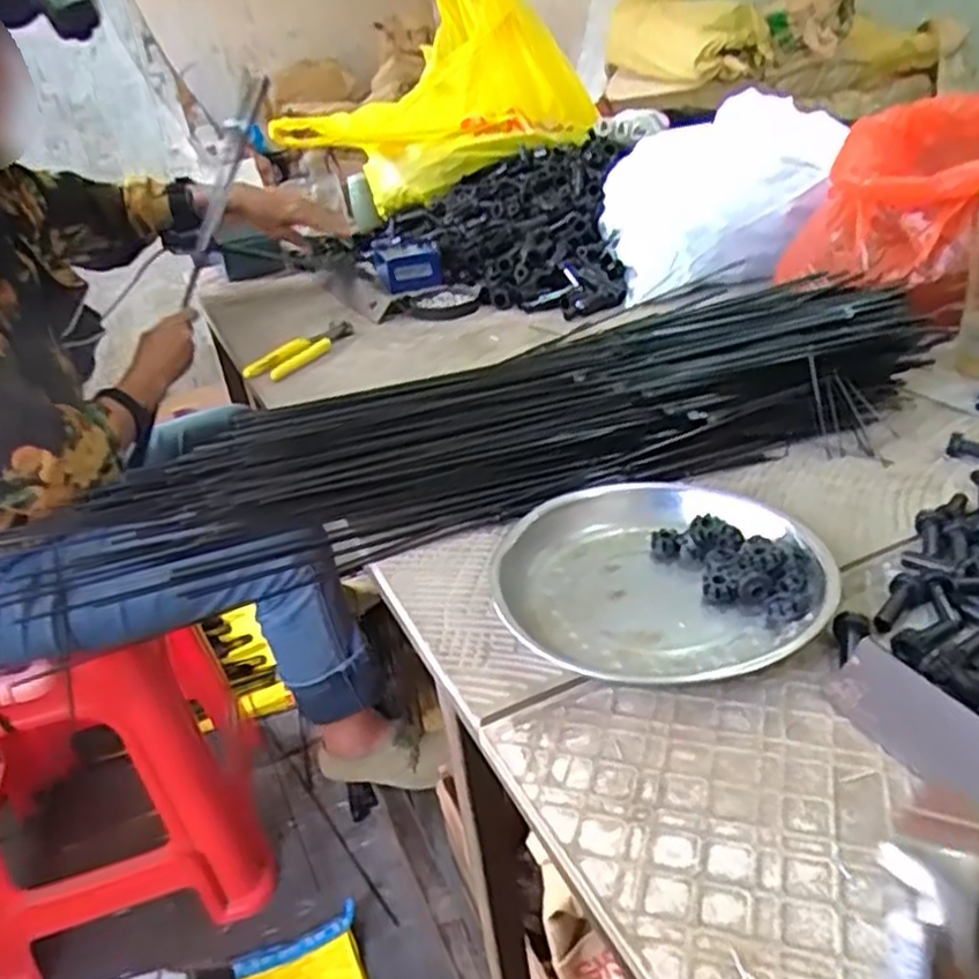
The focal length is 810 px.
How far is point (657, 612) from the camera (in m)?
0.471
